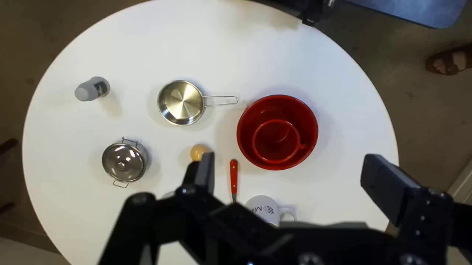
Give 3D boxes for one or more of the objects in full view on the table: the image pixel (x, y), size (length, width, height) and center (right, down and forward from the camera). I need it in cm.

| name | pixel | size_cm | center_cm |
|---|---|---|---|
| red bowl | [291, 109] | [15.8, 14.4, 5.5] | [8.3, -0.7, 56.4] |
| gray bottle | [97, 87] | [3.4, 3.2, 7.2] | [-28.5, -8.9, 54.9] |

